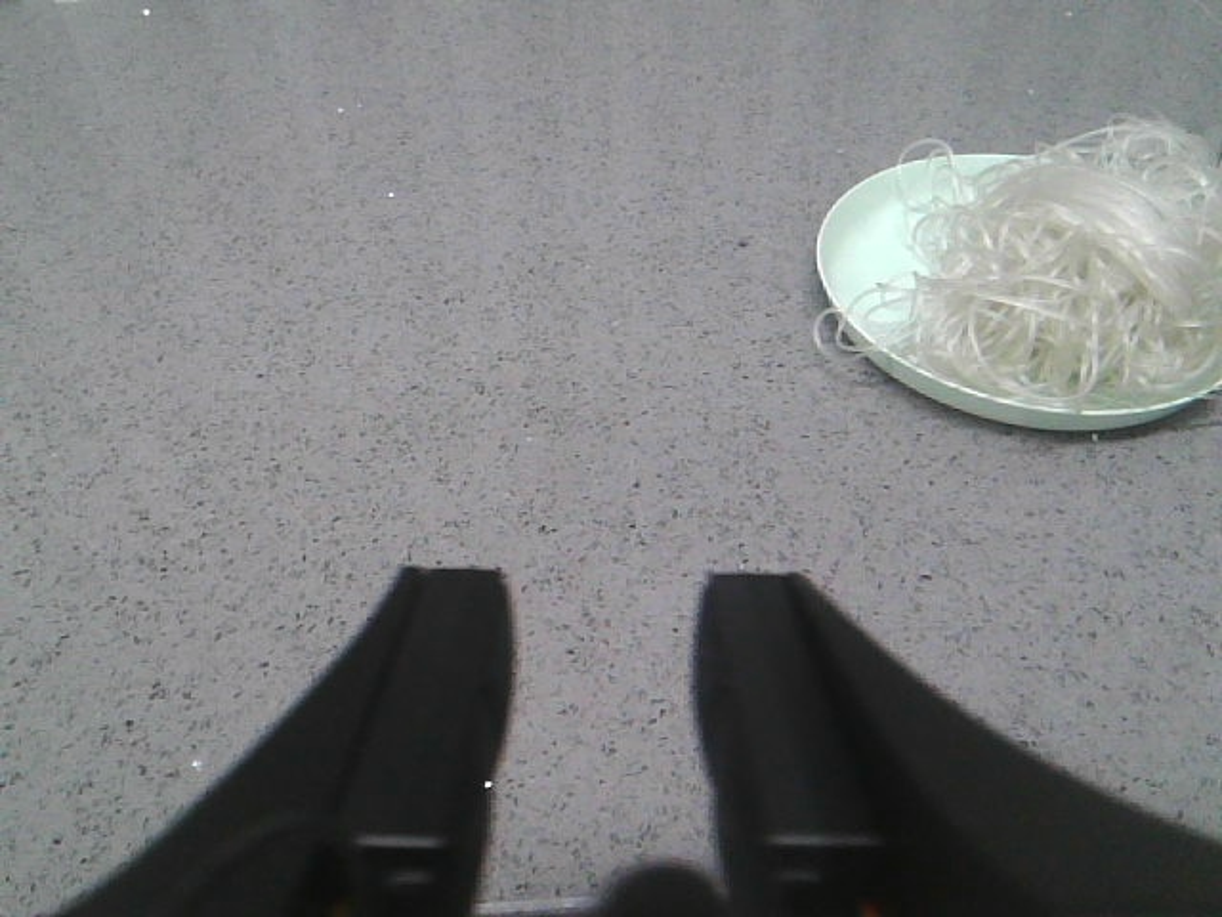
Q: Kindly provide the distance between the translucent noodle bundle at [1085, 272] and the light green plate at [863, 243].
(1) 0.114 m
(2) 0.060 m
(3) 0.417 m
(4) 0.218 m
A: 1
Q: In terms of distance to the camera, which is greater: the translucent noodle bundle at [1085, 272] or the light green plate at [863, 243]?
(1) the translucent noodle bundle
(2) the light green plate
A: 2
